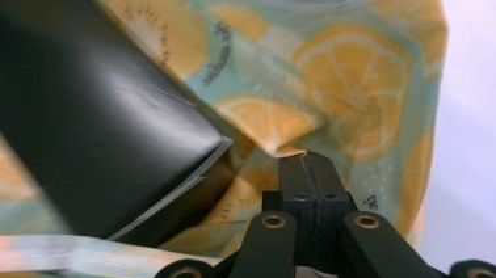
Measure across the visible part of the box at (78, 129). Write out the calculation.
True span ≈ 4.8 cm
Edges: (32, 175), (150, 61)
Span in the image = √((150 - 32)² + (175 - 61)²) = 164 px
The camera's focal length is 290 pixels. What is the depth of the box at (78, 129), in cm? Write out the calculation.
Depth = focal length × true span / span in the image = 290 × 4.8 / 164 = 8.5 cm
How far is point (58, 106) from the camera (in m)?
0.086
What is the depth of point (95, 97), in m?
0.088
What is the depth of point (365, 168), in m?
0.109
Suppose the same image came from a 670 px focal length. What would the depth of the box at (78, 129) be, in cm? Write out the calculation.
Depth = focal length × true span / span in the image = 670 × 4.8 / 164 = 19.6 cm
